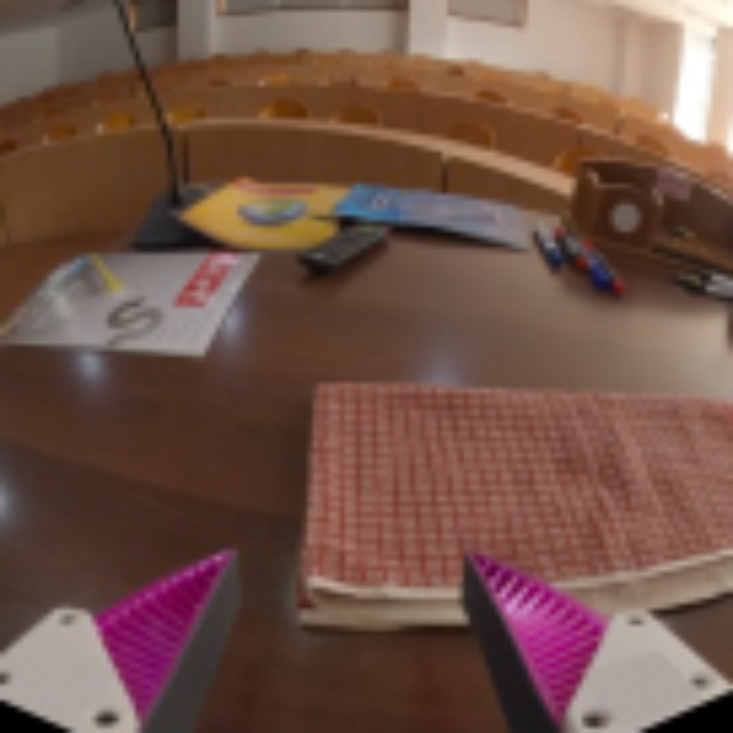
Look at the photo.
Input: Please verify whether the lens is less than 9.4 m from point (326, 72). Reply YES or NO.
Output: YES.
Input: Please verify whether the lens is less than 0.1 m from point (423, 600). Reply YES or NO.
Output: NO.
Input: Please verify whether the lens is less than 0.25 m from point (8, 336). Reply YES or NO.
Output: NO.
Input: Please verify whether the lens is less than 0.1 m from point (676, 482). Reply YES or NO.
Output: NO.
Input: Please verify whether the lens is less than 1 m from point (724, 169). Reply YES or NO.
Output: NO.
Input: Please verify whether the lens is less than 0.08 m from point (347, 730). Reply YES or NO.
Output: NO.
